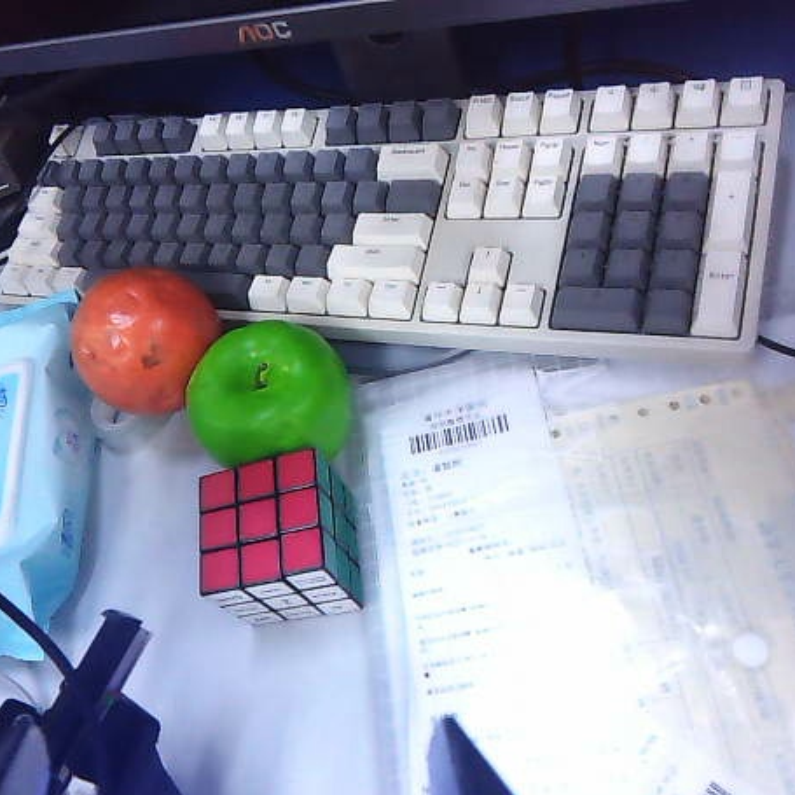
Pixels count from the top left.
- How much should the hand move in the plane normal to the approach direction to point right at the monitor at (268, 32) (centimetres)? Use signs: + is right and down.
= -1, -5
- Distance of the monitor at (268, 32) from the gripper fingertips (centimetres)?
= 28
